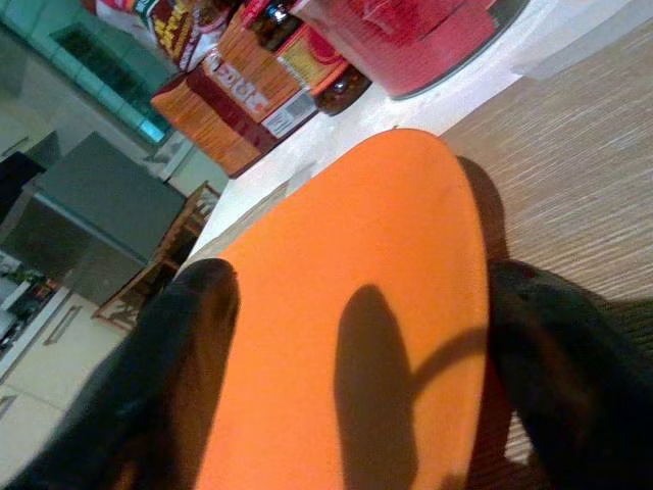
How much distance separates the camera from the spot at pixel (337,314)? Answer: 13 centimeters
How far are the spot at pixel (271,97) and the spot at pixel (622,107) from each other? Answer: 33 centimeters
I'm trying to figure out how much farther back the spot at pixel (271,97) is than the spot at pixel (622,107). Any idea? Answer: 28 centimeters
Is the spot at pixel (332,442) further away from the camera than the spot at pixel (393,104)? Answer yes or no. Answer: no
